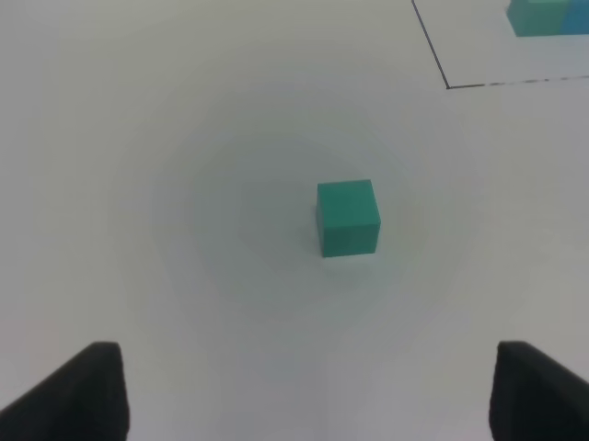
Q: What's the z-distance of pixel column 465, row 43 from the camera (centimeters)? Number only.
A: 57.1
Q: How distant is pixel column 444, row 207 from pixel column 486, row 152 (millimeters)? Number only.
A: 74
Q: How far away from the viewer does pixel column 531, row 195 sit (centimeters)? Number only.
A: 45.9
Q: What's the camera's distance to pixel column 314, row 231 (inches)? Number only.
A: 17.3
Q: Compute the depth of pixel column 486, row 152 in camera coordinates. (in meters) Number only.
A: 0.486
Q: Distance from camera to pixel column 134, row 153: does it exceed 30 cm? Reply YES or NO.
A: YES.
